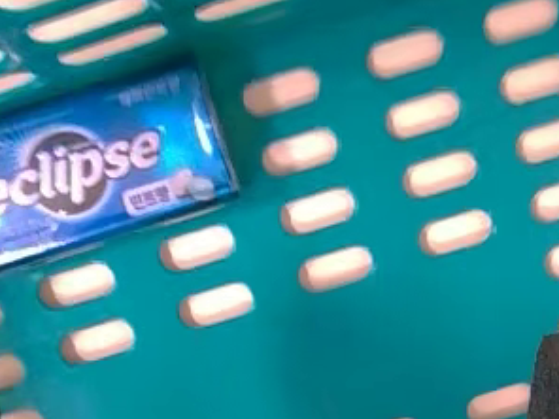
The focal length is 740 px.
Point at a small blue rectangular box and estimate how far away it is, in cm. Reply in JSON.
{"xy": [85, 167], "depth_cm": 19.2}
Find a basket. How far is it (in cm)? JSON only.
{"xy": [535, 91], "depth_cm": 21.4}
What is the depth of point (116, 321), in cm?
22.1
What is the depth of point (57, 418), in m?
0.225
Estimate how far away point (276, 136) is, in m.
0.214
